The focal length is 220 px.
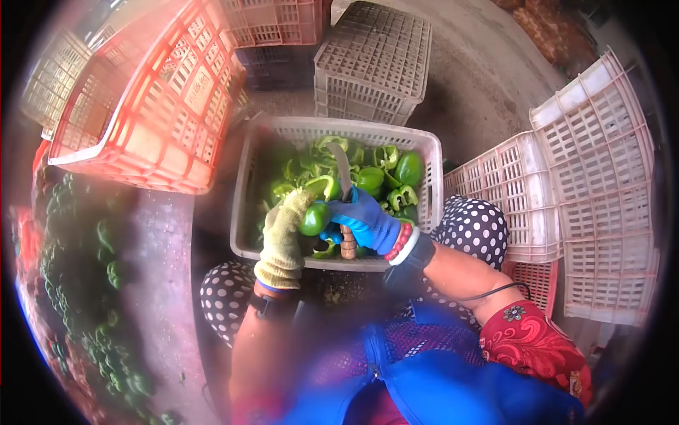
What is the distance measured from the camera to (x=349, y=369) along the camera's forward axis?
0.21 meters

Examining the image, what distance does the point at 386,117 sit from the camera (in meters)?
0.68

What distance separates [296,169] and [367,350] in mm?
450

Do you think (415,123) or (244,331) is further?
(415,123)

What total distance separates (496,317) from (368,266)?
0.31 metres

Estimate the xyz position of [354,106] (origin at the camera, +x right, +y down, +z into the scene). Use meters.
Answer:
(0.056, -0.307, 0.674)

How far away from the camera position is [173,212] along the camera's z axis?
39.9 centimetres

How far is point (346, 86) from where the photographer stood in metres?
0.59

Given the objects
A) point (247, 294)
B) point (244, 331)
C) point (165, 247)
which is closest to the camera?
point (244, 331)

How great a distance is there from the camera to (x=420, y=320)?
10.54 inches

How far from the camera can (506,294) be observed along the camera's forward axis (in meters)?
0.23

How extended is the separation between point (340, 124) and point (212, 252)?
53.3cm

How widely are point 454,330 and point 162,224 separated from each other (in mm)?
613

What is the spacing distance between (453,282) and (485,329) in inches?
3.67

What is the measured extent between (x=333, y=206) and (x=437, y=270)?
181 millimetres

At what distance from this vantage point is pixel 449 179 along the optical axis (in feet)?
2.26

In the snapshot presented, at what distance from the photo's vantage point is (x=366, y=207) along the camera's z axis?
29.7 cm

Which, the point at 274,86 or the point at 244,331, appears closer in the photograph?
the point at 244,331

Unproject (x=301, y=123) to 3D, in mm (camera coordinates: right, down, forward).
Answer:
(-92, -192, 525)

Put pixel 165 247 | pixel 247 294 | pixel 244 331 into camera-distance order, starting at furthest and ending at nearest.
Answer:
pixel 165 247
pixel 247 294
pixel 244 331

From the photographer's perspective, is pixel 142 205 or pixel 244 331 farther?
pixel 142 205

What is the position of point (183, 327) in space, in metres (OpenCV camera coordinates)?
(-0.366, 0.305, 0.352)

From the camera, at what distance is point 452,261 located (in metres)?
0.28
